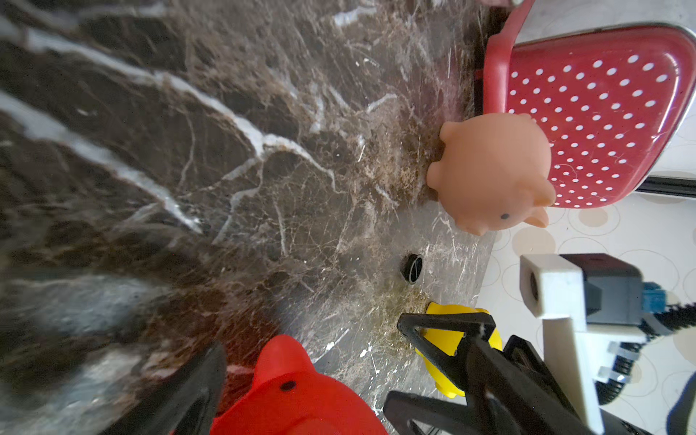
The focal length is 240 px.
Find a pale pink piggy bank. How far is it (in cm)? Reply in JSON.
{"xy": [491, 185], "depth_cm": 22.6}
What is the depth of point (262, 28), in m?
0.109
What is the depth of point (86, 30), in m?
0.072
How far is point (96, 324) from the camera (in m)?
0.087
